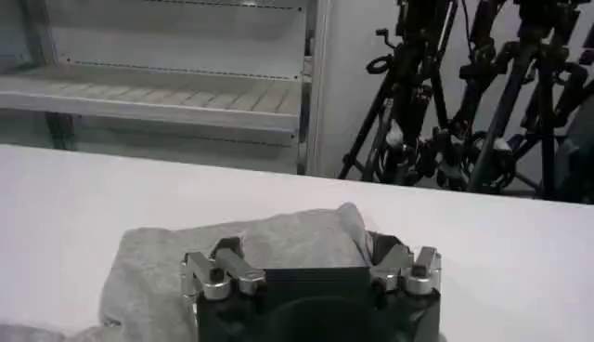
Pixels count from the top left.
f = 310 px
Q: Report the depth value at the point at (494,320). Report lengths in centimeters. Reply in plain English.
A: Maybe 18 cm.
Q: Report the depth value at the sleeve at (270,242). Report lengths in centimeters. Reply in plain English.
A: Maybe 23 cm.
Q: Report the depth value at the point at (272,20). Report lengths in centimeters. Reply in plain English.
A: Maybe 93 cm.
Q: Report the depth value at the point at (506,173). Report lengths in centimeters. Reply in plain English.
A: Maybe 86 cm.
